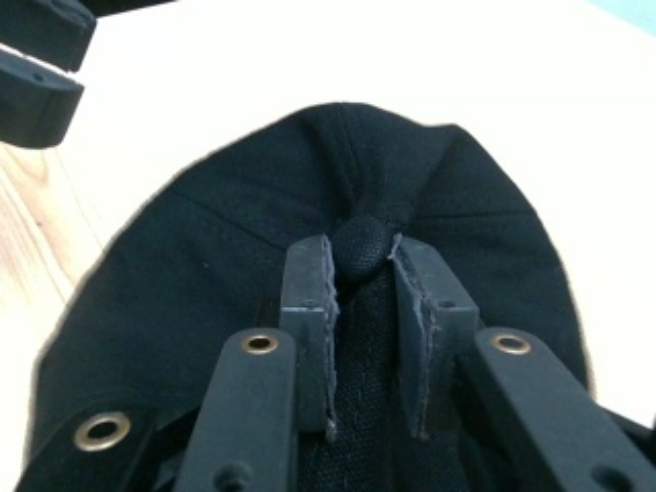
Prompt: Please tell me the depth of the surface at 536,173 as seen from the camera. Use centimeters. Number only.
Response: 26.2

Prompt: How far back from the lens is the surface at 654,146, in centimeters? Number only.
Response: 29.2

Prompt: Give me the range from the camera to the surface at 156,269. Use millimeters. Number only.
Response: 123

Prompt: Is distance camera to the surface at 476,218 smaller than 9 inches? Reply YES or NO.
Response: YES.

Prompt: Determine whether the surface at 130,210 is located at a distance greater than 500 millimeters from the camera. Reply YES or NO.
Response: NO.

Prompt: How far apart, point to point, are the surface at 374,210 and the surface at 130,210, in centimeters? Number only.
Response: 14.4

